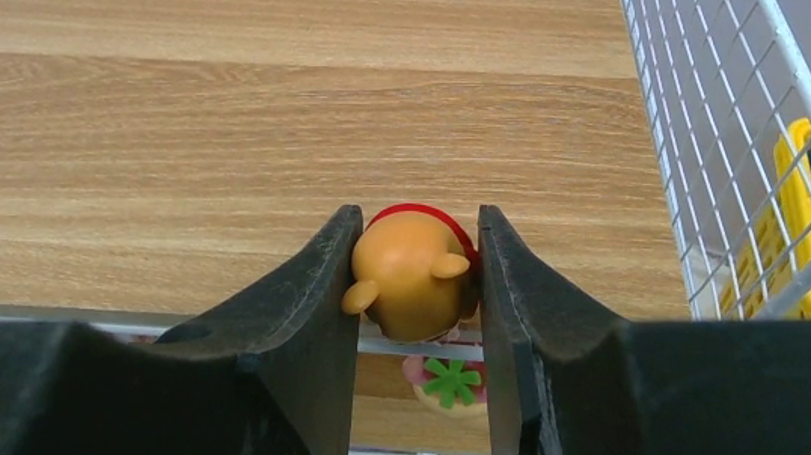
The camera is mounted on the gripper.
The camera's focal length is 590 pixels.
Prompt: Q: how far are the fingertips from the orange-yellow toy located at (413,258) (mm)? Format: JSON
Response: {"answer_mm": 42}

